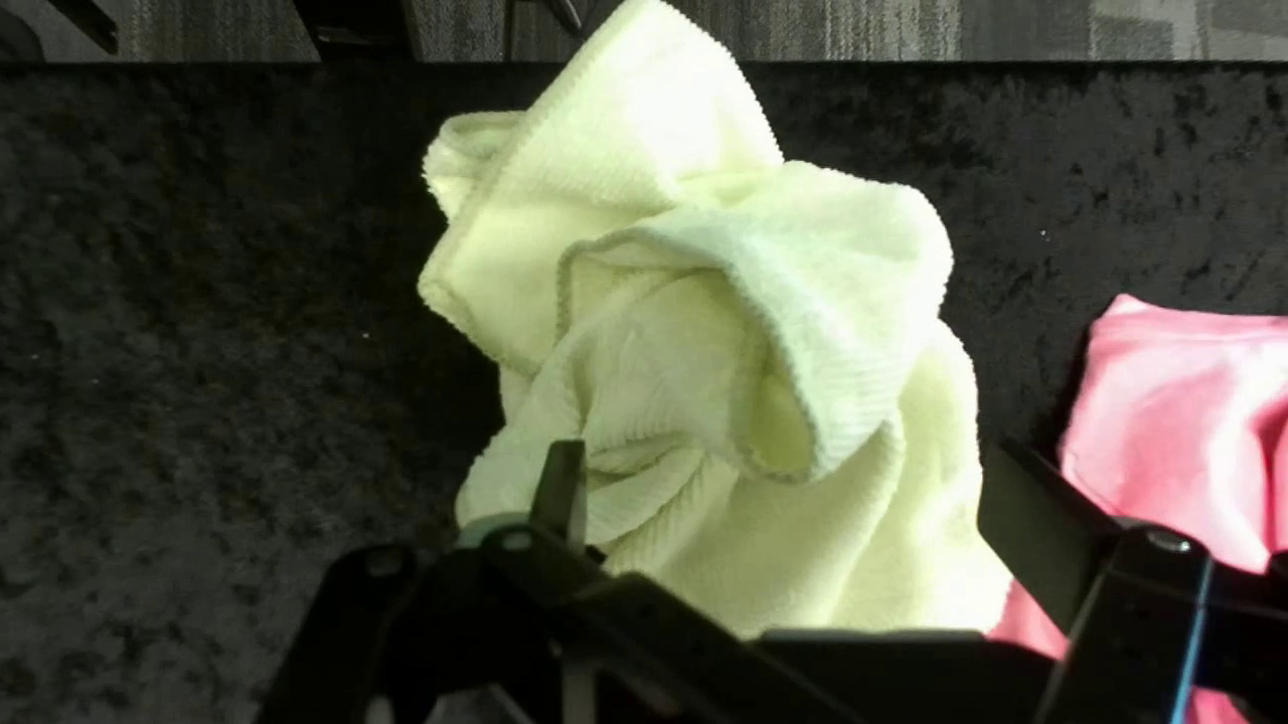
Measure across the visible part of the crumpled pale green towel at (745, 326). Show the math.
True span ≈ 12.1 cm
Opposite edges: (497, 367), (945, 293)
Span in the image = √((945 − 497)² + (367 − 293)²) = 454 px
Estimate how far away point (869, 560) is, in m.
0.179
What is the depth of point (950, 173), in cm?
25.9
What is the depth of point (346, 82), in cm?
21.8
